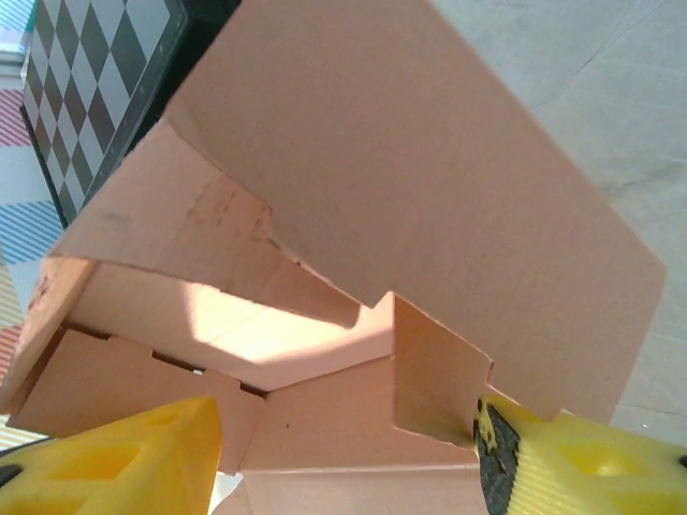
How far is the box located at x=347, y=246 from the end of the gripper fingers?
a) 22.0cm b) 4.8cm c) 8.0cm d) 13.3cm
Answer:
b
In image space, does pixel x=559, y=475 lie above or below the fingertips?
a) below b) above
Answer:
a
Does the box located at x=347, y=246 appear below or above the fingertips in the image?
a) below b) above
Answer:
b
